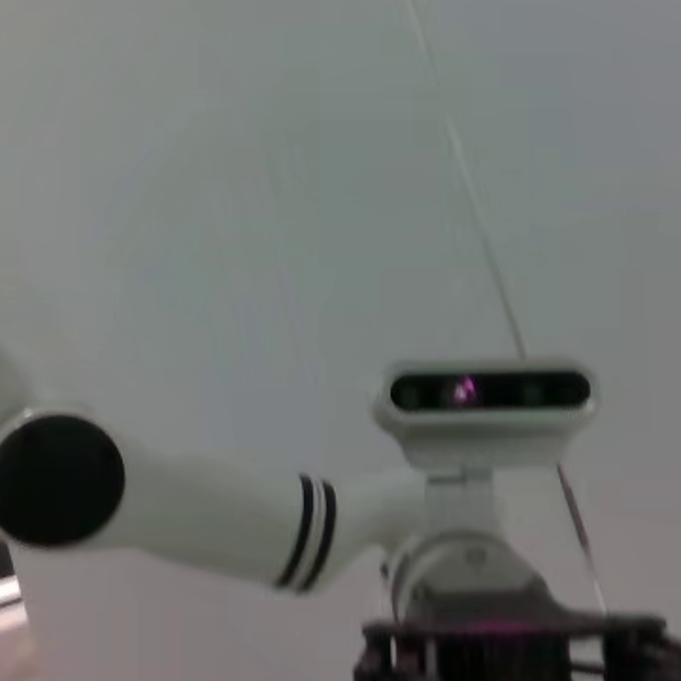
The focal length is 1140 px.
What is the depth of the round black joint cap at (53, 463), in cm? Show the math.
Physical span ≈ 5.6 cm
Edge pixels: (53, 415), (53, 546)
Apparent span = 546 − 415 = 131 px
Depth = focal length × physical span ÷ apparent span = 1140 × 5.6 ÷ 131 = 48.7 cm
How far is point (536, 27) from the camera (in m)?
0.93
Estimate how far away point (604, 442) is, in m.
0.90
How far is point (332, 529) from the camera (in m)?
0.57
